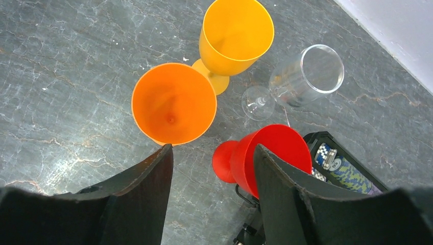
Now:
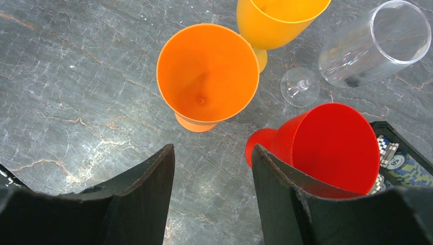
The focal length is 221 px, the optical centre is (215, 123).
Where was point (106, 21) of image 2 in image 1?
[78, 45]
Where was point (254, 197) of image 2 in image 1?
[221, 202]
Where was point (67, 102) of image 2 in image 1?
[40, 123]
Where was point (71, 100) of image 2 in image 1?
[44, 121]
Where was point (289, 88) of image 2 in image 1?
[248, 104]
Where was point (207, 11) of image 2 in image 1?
[175, 37]
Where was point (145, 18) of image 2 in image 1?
[116, 43]
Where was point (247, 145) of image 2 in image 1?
[213, 156]
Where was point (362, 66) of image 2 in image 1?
[299, 93]
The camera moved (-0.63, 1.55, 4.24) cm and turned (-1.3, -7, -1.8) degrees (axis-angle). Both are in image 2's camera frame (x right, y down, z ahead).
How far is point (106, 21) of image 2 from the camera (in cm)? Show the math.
In image 1: (78, 45)
Lens distortion: small
Without the rotation = (78, 45) rotated by (1.3, 7, 1.8) degrees = (114, 41)
Disparity in y = 41 - 21 = 20 px
Pixels from centre = 41 - 123 = -82 px
Depth = (focal length * move down - pixels from centre * move ahead) / disparity = (221 * 1.55 - (-82) * 4.24) / 20 = (342.55 - (-347.68)) / 20 = 690.23 / 20 = 34.5 cm
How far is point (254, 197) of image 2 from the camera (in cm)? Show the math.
In image 1: (221, 202)
Lens distortion: small
Without the rotation = (221, 202) rotated by (1.3, 7, 1.8) degrees = (246, 198)
Disparity in x = 246 - 254 = -8 px, too small to triangulate
Depth by eye ≈ 33.4 cm
